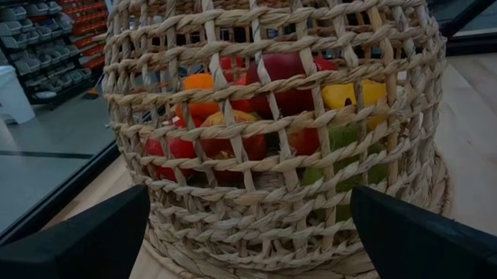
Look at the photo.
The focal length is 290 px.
The smooth yellow pepper: left or right of the hand?
right

Current distance from fingertips to the basket @ (252, 233)?
10.3cm

How far from the camera would you say the smooth yellow pepper is?
18.3cm

